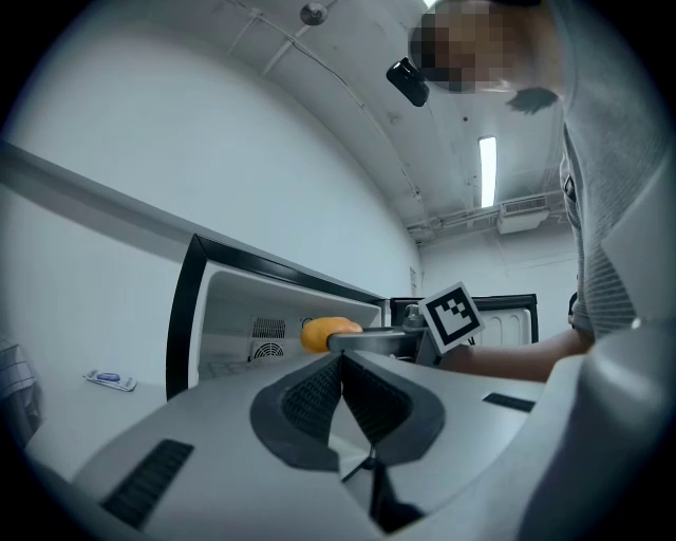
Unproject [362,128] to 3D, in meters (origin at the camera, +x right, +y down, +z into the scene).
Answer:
(0.267, -1.594, 1.435)

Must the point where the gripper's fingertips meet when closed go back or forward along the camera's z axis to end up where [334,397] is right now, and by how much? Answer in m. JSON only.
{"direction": "back", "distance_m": 0.019}

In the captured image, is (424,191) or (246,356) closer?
(246,356)

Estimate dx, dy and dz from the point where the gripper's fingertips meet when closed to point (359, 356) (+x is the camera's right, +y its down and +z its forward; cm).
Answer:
(0.5, 0.2, -1.6)

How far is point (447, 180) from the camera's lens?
6.476 ft

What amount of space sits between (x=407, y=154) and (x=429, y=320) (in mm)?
2402

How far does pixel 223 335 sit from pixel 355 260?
1223 mm

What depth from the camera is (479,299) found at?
1.038 feet

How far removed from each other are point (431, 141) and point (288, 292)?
8.010 feet

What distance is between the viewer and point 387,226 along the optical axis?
2.132 metres

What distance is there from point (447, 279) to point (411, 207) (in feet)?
5.241

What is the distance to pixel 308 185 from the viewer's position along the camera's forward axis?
1.114 meters

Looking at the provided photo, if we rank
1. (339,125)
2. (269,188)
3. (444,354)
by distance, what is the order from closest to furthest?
(444,354), (269,188), (339,125)

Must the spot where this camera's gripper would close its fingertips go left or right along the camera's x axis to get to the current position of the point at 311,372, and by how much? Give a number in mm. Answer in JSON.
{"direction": "left", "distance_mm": 23}

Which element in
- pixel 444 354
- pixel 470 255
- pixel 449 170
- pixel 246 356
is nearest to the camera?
pixel 444 354

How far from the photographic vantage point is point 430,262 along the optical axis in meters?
3.154

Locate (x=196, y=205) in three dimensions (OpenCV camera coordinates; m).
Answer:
(-0.650, -0.295, 0.557)

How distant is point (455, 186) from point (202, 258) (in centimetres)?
305.2

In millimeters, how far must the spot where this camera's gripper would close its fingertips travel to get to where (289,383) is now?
55

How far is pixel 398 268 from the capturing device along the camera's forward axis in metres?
2.225

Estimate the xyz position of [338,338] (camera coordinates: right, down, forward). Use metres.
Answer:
(-0.001, 0.086, 0.189)

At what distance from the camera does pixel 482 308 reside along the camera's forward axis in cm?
30.7

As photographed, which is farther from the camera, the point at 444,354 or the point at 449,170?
the point at 449,170

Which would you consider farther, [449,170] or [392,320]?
[449,170]

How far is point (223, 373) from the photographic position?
0.214 meters

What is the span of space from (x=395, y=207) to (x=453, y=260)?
164.8 centimetres

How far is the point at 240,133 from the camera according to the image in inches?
28.36
